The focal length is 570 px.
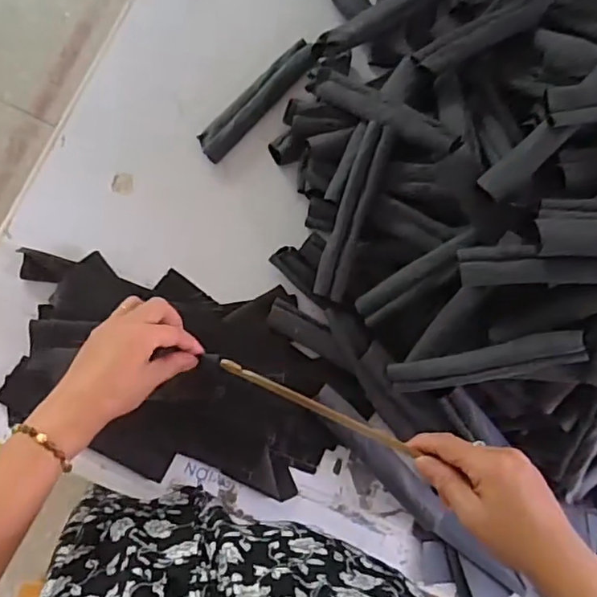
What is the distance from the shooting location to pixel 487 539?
0.410 m

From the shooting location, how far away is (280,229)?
66.0cm

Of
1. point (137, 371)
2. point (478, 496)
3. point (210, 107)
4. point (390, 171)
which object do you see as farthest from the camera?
point (210, 107)

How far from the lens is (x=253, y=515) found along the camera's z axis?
612 millimetres

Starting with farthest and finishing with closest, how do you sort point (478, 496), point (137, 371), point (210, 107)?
point (210, 107) → point (137, 371) → point (478, 496)

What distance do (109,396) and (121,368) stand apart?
0.024 meters

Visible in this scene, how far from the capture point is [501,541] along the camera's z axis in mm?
403

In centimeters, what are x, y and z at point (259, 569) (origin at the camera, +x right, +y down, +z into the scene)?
(-2.7, 18.3, 38.0)

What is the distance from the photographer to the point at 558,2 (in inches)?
27.00

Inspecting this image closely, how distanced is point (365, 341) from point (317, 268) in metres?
0.096

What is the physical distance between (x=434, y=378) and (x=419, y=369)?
0.057ft

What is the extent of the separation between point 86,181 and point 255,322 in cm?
24.3

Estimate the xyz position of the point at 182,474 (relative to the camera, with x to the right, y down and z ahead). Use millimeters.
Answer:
(-124, 188, 602)

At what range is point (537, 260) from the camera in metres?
0.511

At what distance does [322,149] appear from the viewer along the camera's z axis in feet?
2.101

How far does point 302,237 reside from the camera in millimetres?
655

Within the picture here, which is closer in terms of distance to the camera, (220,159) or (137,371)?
(137,371)

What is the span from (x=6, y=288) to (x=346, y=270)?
361mm

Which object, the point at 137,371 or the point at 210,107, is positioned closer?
the point at 137,371

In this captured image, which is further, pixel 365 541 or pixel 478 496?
pixel 365 541

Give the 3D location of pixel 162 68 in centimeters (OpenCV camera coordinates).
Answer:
(-15.9, -26.9, 66.2)

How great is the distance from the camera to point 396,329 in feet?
2.000

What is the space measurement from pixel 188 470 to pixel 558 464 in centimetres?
39.6
